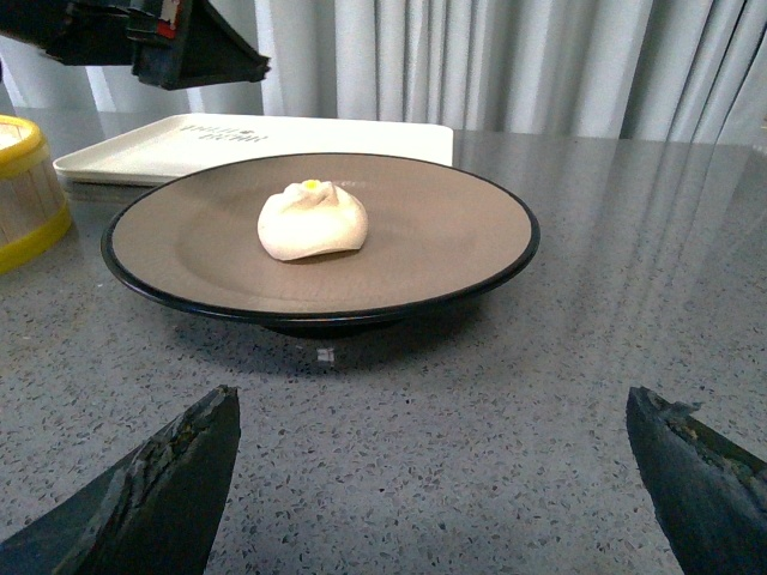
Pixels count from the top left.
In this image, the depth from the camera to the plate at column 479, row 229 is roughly 27 cm.
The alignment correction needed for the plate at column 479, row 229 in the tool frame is 5 cm right and 4 cm down.
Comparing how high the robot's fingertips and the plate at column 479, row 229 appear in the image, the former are lower.
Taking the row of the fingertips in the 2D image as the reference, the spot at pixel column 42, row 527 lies below it.
